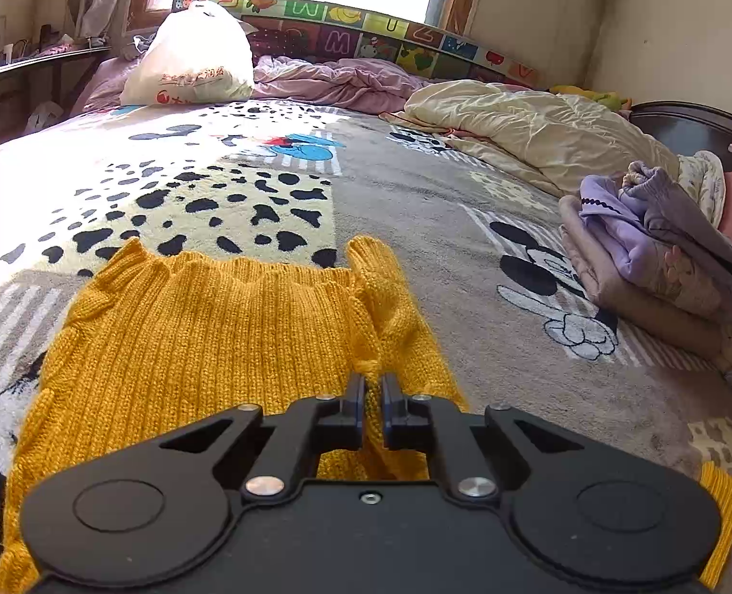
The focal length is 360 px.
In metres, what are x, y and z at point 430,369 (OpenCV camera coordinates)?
(0.031, 0.035, 0.168)

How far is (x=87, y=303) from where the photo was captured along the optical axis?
149mm

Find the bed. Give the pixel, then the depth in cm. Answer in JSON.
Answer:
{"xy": [417, 220], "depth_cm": 36.7}

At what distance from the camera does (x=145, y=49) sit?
82.9 centimetres

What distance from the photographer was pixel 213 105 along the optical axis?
726mm

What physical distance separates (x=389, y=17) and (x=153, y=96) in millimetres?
986

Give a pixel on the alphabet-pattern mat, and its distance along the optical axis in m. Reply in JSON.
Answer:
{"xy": [369, 33], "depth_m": 1.168}

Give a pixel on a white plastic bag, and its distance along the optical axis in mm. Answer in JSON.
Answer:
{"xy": [192, 62], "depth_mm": 686}

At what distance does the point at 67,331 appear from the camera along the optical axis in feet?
0.433

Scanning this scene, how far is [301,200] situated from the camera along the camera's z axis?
341mm

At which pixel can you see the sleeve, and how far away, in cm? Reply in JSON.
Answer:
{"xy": [383, 297], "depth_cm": 18.8}

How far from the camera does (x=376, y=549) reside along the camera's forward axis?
4.6 centimetres

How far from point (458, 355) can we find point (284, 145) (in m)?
0.432

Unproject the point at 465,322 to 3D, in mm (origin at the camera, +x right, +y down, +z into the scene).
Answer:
(71, 18, 248)

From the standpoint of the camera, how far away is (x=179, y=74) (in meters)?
0.681

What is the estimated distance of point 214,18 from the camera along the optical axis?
2.365 feet

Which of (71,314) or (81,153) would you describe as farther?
(81,153)

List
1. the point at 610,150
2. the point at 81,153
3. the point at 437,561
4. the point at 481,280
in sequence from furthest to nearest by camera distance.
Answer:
the point at 610,150 > the point at 81,153 > the point at 481,280 > the point at 437,561

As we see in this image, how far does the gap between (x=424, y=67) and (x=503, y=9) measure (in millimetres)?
503

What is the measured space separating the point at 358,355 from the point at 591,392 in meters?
0.175

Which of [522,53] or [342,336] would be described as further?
[522,53]
